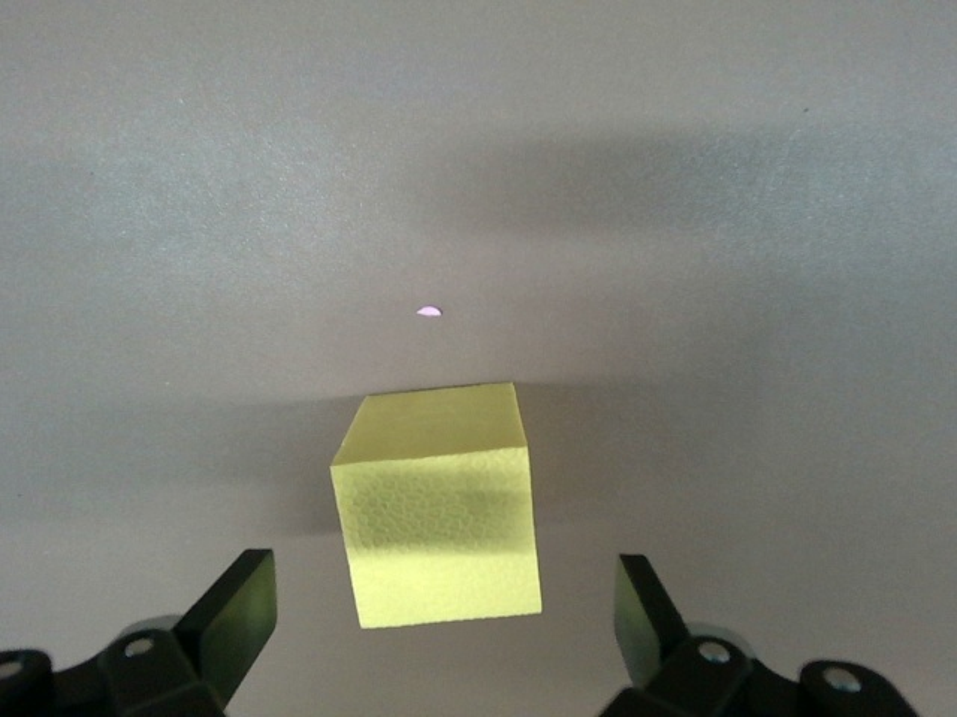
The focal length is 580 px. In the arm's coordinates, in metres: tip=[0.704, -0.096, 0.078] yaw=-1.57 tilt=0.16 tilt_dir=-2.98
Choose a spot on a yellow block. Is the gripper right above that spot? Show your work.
Yellow block: pixel (429, 466)
Spot straight below the gripper: (448, 547)
Error right in the image ≈ -0.005 m
Error up in the image ≈ 0.028 m
Image right, in the arm's axes = (cos(yaw), sin(yaw)) = (cos(-1.57), sin(-1.57)) = (0.001, -1.000)
Image up, in the arm's axes = (-sin(yaw), cos(yaw)) = (1.000, 0.001)
Move = error right * image right + error up * image up = -0.005 * (0.001, -1.000) + 0.028 * (1.000, 0.001) = (0.028, 0.005) m
New position = tip + move = (0.704, -0.096) + (0.028, 0.005) = (0.732, -0.091) m
Distance to move = sqrt(0.028^2 + 0.005^2) = 0.028 m
Lined up (within 0.02 m)? 0.028 >= 0.02, so no
